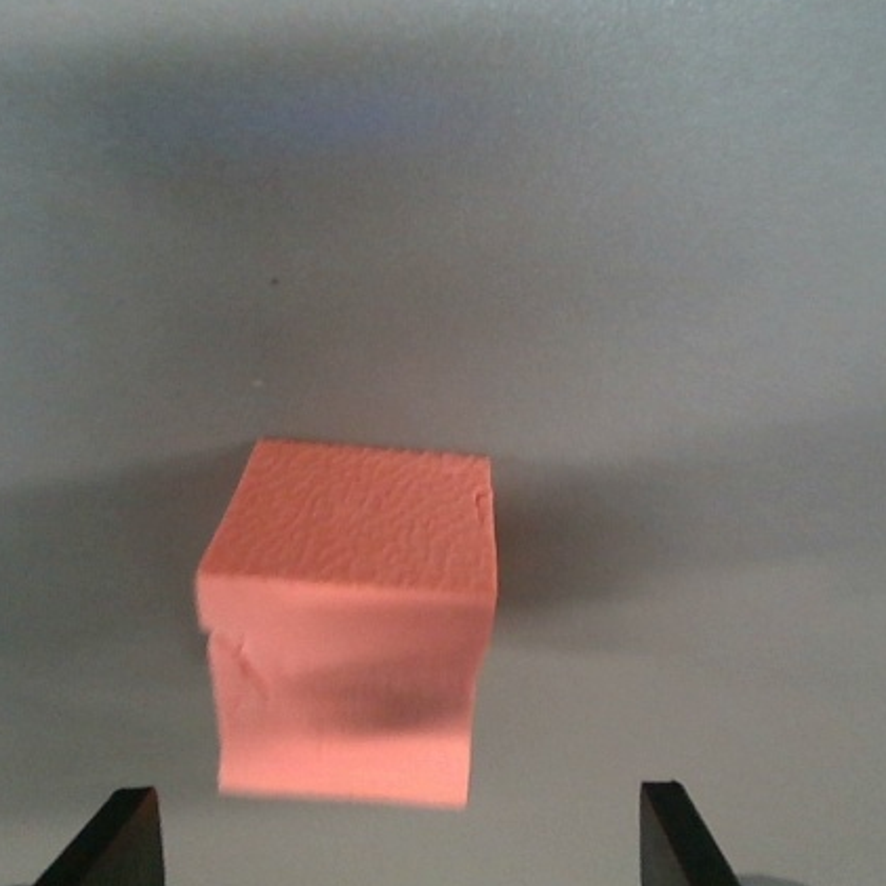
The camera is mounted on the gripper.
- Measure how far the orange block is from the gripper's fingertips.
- 4.9 centimetres.
